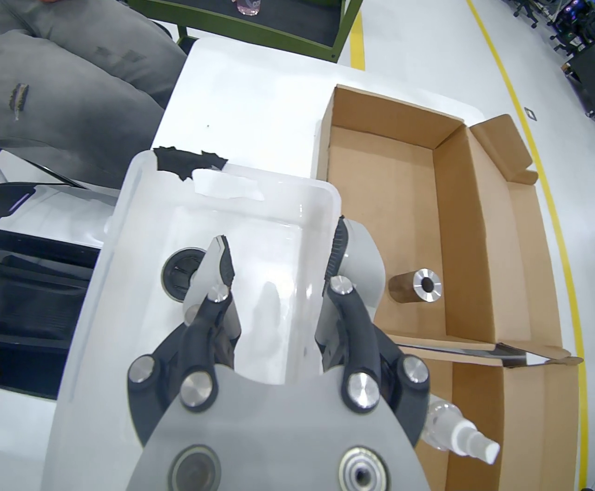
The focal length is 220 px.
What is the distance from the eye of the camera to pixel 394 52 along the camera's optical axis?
142.3cm

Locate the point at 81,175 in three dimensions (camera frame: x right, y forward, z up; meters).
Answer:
(-0.413, 0.417, 0.120)

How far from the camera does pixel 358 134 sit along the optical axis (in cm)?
36.5

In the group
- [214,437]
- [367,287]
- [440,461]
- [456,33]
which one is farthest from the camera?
[456,33]

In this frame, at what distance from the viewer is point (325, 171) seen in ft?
0.900

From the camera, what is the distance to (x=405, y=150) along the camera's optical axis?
0.370 metres

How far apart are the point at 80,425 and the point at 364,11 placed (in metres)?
2.385

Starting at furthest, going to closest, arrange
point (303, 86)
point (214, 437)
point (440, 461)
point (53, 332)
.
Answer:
point (53, 332) → point (303, 86) → point (440, 461) → point (214, 437)

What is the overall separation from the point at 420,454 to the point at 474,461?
0.197 feet

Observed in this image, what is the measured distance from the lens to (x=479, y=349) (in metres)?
0.228

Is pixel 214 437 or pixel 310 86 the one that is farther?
pixel 310 86

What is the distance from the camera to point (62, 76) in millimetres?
333

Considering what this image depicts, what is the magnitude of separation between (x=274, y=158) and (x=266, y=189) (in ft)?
0.392

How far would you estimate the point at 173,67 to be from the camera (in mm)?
441

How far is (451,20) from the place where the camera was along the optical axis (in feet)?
5.816

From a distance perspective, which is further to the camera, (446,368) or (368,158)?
(368,158)

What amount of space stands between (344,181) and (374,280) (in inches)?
10.34

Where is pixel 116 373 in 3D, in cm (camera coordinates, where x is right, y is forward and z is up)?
(-18.8, 22.8, -14.8)

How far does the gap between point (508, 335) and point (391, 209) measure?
8.61 inches

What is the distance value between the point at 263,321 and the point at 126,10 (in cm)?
65.2

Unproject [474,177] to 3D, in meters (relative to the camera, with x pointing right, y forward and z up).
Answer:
(0.259, 0.296, 0.083)

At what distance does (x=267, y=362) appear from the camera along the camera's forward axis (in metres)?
0.257

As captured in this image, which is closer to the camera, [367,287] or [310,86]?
[367,287]
